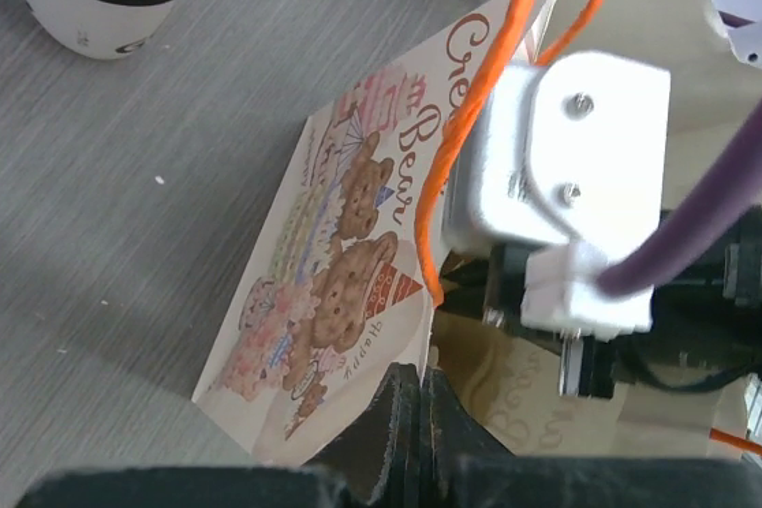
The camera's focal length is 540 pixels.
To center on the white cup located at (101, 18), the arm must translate left.
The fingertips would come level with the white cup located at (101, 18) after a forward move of 17.6 centimeters.
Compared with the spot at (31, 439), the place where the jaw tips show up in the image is higher.
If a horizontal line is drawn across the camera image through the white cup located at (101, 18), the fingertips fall below it.
